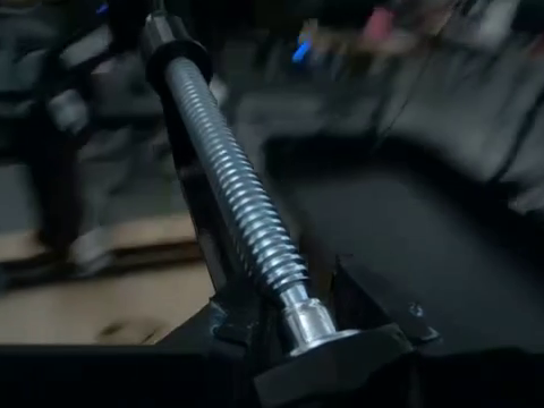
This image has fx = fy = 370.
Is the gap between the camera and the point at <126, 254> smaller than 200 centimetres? Yes.
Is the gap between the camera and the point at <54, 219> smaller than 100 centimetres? Yes.
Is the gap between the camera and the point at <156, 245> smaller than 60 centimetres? No.
